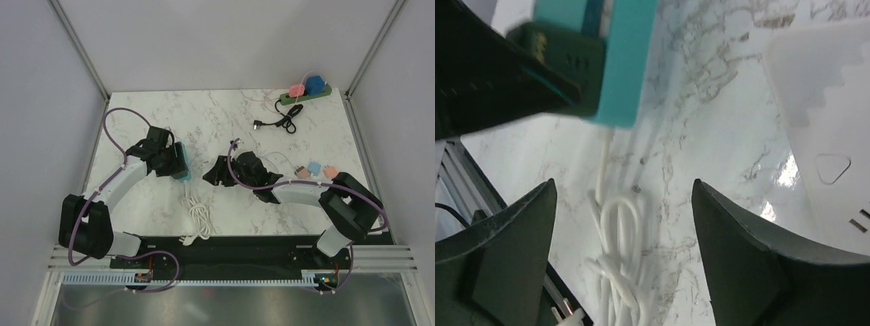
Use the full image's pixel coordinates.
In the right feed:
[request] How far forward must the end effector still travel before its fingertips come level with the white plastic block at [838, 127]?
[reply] 2.2 centimeters
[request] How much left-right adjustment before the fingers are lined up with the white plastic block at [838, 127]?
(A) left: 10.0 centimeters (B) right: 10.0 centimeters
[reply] B
